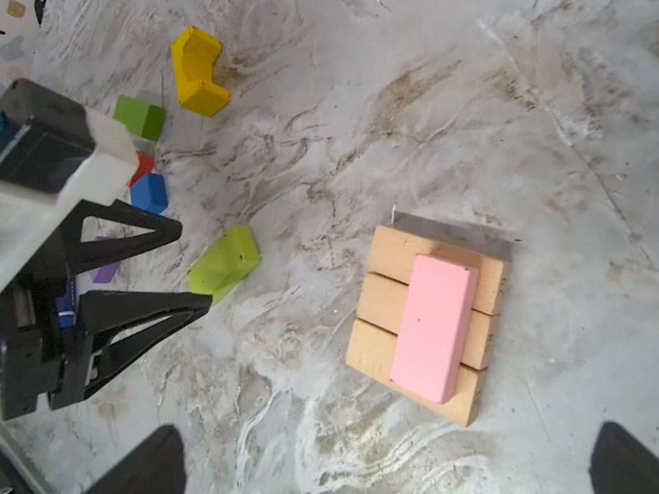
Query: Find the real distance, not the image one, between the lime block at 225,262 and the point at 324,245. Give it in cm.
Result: 7.9 cm
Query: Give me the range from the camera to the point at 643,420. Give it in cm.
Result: 16.2 cm
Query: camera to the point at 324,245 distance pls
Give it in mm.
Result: 276 mm
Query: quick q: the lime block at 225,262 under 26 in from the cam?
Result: yes
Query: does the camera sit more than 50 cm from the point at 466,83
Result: no
